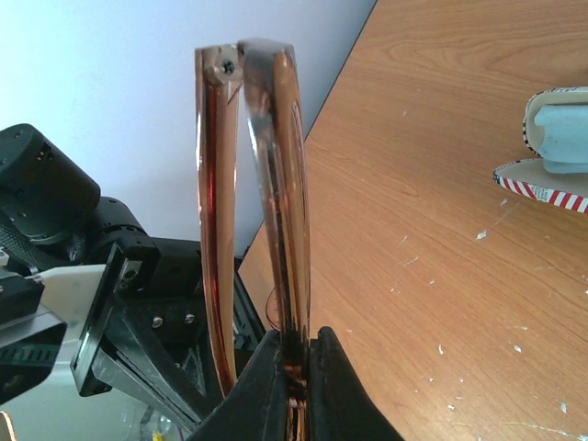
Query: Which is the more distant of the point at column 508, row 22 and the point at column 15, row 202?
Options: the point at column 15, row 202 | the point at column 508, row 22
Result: the point at column 508, row 22
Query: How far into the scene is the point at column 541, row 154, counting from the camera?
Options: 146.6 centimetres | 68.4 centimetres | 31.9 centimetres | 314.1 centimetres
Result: 31.9 centimetres
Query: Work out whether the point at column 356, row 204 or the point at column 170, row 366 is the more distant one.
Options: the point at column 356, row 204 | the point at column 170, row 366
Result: the point at column 356, row 204
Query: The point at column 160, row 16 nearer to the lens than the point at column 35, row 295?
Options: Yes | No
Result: No
